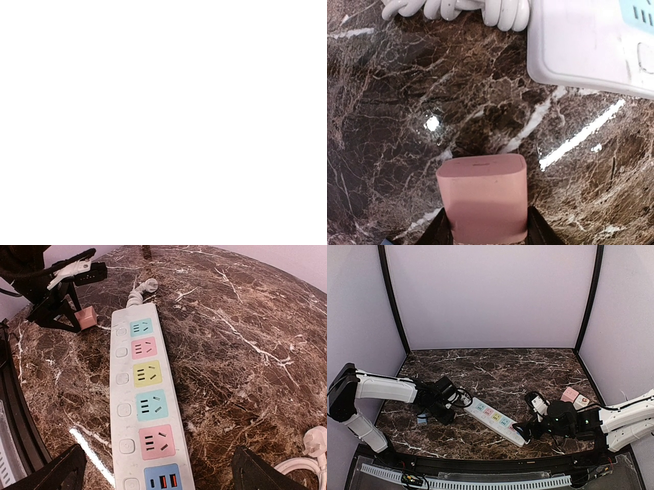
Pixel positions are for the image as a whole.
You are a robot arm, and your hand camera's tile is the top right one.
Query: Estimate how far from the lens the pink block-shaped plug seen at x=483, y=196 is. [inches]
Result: That's 3 inches.
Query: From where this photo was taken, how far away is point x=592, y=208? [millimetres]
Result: 103 millimetres, roughly.
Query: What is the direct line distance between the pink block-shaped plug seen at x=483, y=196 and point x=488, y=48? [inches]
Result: Looks like 3 inches.
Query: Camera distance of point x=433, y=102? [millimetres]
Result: I'd say 99 millimetres.
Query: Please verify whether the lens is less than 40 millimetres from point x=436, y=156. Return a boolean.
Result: False
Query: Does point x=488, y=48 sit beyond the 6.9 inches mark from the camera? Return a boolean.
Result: False
